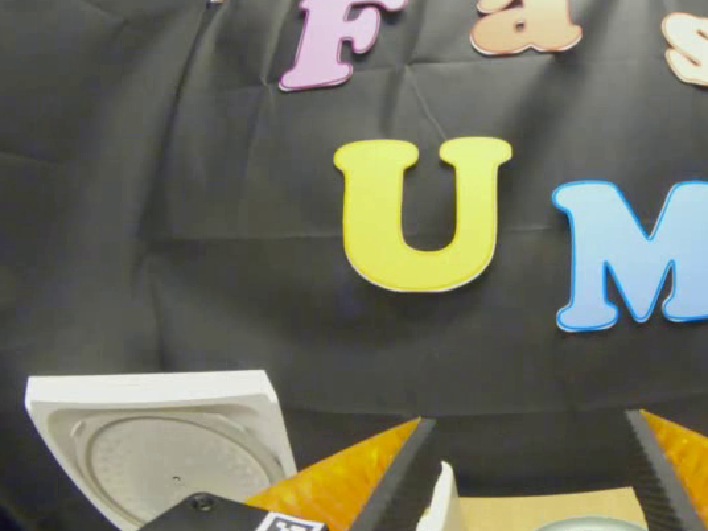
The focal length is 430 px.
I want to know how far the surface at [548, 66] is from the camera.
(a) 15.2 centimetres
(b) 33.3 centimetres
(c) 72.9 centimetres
c

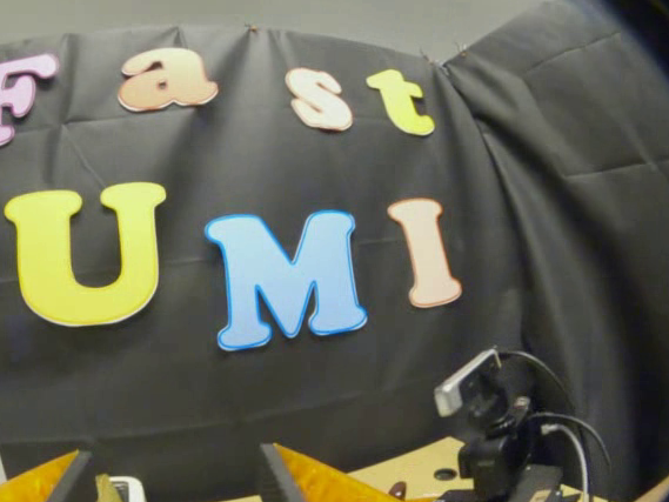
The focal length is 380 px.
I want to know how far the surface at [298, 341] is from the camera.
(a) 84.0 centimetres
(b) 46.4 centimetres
a

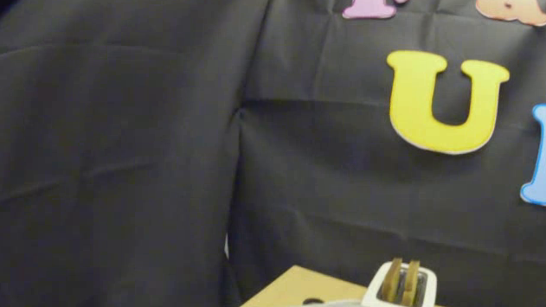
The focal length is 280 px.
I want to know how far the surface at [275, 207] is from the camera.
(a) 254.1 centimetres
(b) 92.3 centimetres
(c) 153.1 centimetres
b

